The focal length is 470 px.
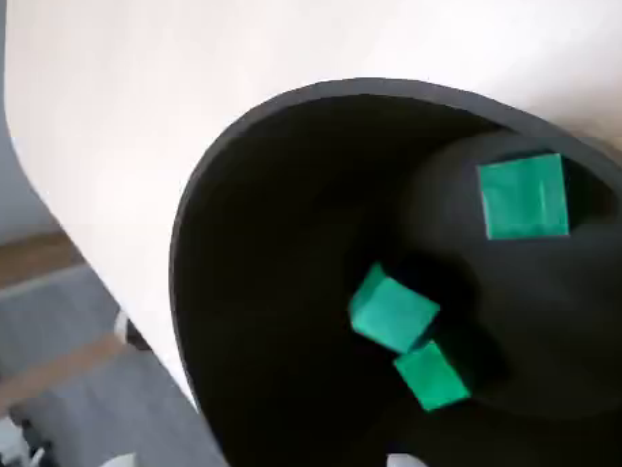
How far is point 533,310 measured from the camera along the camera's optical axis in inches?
7.42

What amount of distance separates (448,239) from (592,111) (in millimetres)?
64

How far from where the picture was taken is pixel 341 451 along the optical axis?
196 mm

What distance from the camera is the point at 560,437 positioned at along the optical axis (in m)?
0.181

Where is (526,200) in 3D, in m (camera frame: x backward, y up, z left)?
(-0.165, 0.010, -0.070)

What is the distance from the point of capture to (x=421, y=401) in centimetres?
19.9

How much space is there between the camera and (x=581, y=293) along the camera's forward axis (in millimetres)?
178

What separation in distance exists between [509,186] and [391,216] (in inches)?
2.14

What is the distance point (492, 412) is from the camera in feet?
0.664

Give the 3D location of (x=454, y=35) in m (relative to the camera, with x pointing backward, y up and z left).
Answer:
(-0.181, 0.068, -0.049)

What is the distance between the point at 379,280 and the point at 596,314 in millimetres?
78

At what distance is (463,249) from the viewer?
7.82 inches

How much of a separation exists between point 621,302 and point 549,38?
0.299 ft

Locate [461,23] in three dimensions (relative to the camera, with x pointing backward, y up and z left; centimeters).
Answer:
(-17.9, 7.1, -5.1)

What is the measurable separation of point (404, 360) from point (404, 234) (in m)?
0.055

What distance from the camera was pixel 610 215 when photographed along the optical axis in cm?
16.9

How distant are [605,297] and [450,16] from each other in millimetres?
112

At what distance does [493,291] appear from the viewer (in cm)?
19.5
